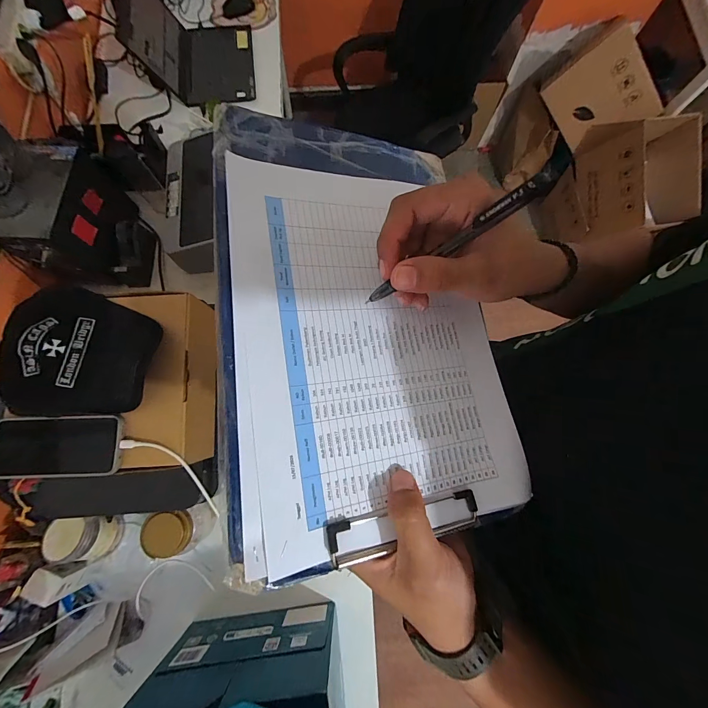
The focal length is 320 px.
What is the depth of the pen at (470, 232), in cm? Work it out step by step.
Edge pixels: (372, 302), (565, 142)
Physical span parallel to the image plane: about 16.7 cm
Apparent span = sqrt((565 - 372)^2 + (302 - 142)^2) = 251 px
Depth = focal length * physical span / apparent span = 320 * 16.7 / 251 = 21.3 cm
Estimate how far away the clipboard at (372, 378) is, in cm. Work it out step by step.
Edge pixels: (238, 107), (269, 589)
Physical span parallel to the image plane: about 39.1 cm
Apparent span = sqrt((269 - 238)^2 + (589 - 107)^2) = 483 px
Depth = focal length * physical span / apparent span = 320 * 39.1 / 483 = 25.9 cm
